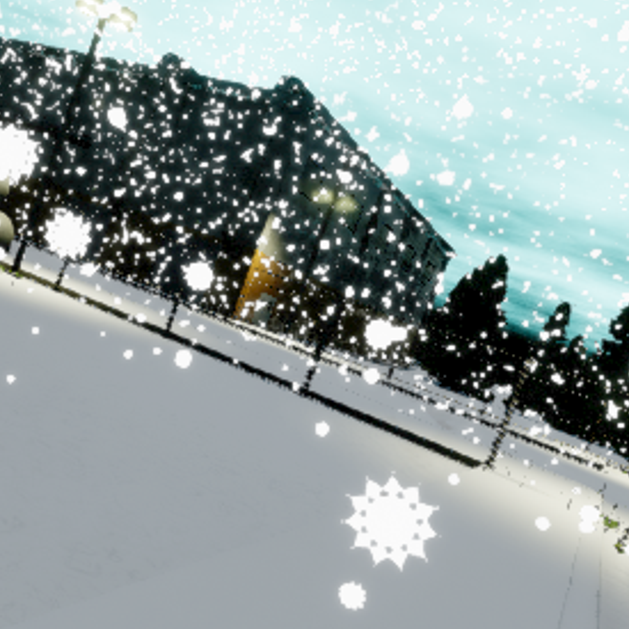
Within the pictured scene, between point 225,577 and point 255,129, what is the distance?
47.8 metres

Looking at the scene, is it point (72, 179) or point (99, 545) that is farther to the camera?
point (72, 179)

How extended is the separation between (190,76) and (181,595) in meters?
51.7

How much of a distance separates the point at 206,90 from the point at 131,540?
1989 inches

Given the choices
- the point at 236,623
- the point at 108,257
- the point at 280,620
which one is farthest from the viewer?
the point at 108,257

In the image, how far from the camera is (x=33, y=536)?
527 centimetres

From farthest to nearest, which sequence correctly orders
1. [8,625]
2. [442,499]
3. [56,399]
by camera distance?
[442,499], [56,399], [8,625]

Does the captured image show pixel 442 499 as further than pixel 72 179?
No

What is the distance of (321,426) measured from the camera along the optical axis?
9404mm

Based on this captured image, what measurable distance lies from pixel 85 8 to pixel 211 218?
1046 inches

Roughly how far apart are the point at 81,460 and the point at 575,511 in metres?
13.2

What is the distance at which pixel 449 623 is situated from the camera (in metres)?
6.70

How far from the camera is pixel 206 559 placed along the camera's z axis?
5.80 m

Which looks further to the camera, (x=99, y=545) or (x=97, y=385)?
(x=97, y=385)

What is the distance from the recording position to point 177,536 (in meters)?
6.47

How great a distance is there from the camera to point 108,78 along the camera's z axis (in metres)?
56.0

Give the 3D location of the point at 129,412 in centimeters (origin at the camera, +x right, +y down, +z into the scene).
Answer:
(-278, 145, 1057)

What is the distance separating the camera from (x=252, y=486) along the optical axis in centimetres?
924

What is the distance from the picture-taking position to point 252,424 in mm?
13600

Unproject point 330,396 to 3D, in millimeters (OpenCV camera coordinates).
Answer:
(327, 2467, 22431)

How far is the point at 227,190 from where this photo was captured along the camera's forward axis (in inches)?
2006

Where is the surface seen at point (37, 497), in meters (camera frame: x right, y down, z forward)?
(-2.40, 1.57, 6.04)

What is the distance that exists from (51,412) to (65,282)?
67.3 feet
